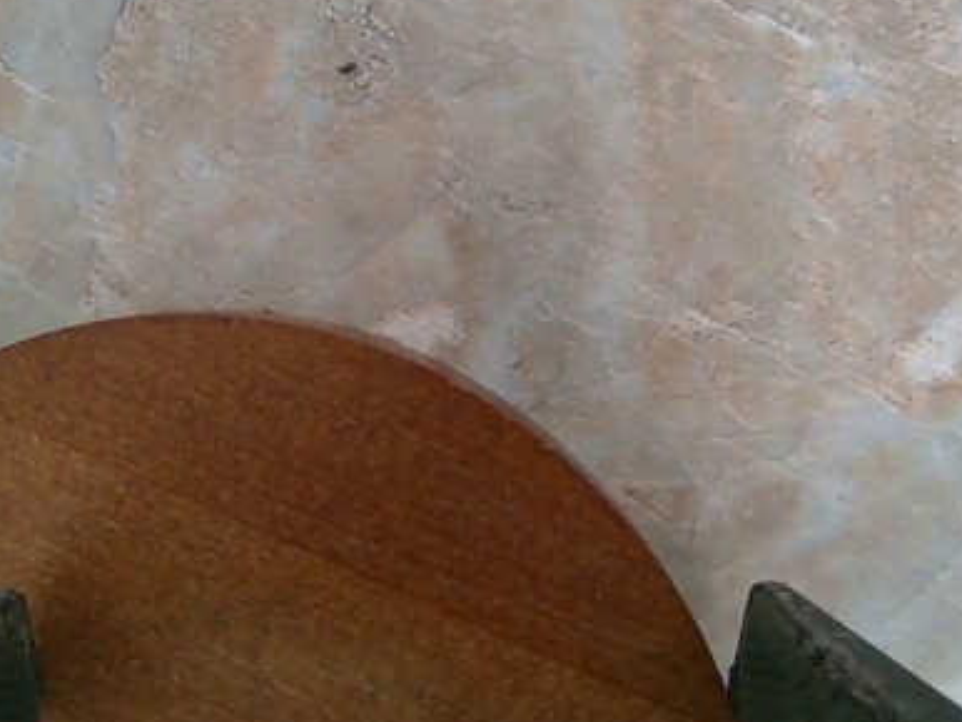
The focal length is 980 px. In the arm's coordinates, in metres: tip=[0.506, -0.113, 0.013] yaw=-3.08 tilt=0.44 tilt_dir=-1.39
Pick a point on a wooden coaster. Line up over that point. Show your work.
Wooden coaster: pixel (250, 551)
Spot straight below the gripper: (384, 642)
Error right in the image: about -0.012 m
Error up in the image: about 0.010 m
Image right, in the arm's axes = (cos(yaw), sin(yaw)) = (cos(-3.08), sin(-3.08)) = (-0.998, -0.062)
Image up, in the arm's axes = (-sin(yaw), cos(yaw)) = (0.062, -0.998)
Move = error right * image right + error up * image up = -0.012 * (-0.998, -0.062) + 0.010 * (0.062, -0.998) = (0.013, -0.009) m
Goal = tip + move = (0.506, -0.113) + (0.013, -0.009) = (0.519, -0.122) m
Distance to move = sqrt(0.013^2 + (-0.009)^2) = 0.016 m
Lined up already (within 0.02 m)? 0.016 < 0.02, so yes
